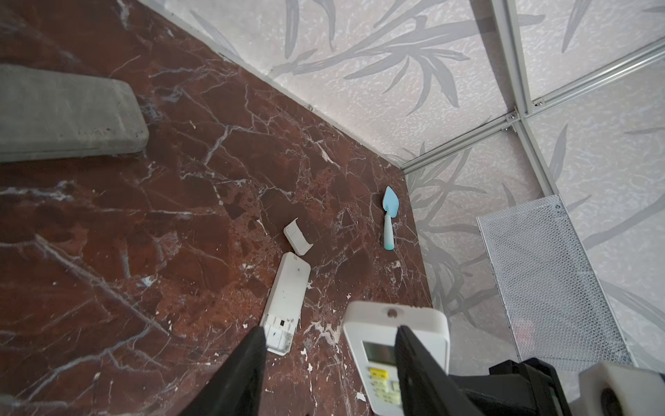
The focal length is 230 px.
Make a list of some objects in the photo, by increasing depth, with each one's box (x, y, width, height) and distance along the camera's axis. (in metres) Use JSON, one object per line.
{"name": "white perforated panel", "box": [478, 195, 155, 176], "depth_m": 0.545}
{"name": "blue trowel", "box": [383, 186, 16, 64], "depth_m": 0.690}

